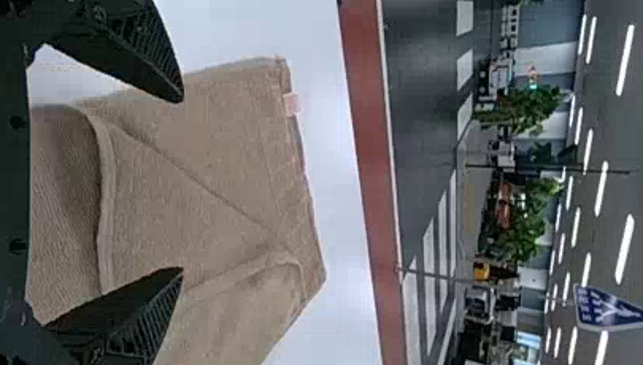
Estimate how far from the lens the small pale pink label at (x=292, y=103) is. No need to be exact.
=> Roughly 42cm.
What depth would a depth sensor at the camera report for pixel (x=450, y=118)? No need to be exact.
=> Roughly 564cm.
please estimate depth for pixel (x=516, y=246)
No need to be exact.
=> Roughly 900cm.
i need the depth for pixel (x=321, y=165)
No need to be exact.
=> Roughly 51cm.
pixel (x=335, y=176) or pixel (x=286, y=102) nearer to camera
=> Pixel (x=286, y=102).
Can you tell how far pixel (x=265, y=11) is from the camera? No need to be exact.
=> Roughly 38cm.
